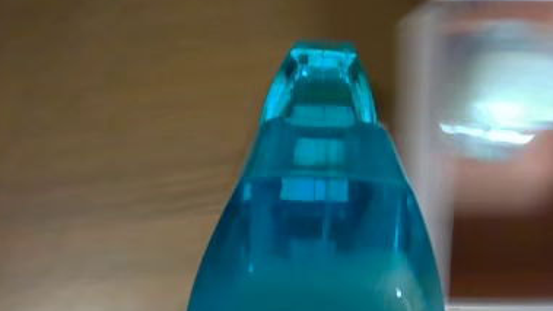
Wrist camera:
Operator: What's the depth of the point at (34, 243) in this frame?
Robot: 15.2 in
Operator: How far does the camera sit from the point at (15, 50)?
Robot: 14.5 in
Operator: Estimate depth: the point at (66, 37).
Robot: 14.3 in
